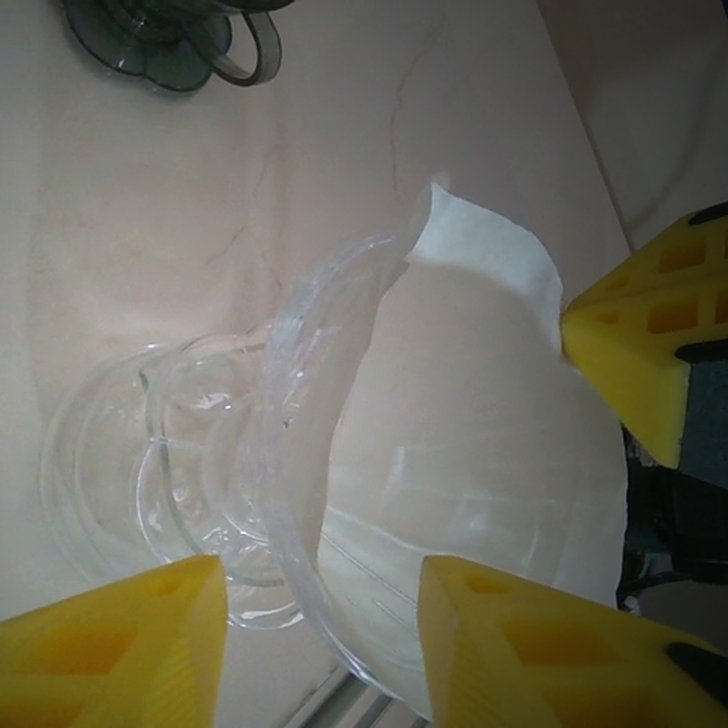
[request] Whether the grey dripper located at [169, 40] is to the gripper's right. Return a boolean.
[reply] false
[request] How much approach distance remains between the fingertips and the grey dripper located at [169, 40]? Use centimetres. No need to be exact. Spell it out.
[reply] twenty-six centimetres
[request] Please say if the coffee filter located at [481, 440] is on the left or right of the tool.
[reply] right
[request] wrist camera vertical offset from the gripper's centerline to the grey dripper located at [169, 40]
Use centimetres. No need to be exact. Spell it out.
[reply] nine centimetres up
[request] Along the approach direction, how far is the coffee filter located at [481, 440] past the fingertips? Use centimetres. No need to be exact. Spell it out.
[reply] six centimetres
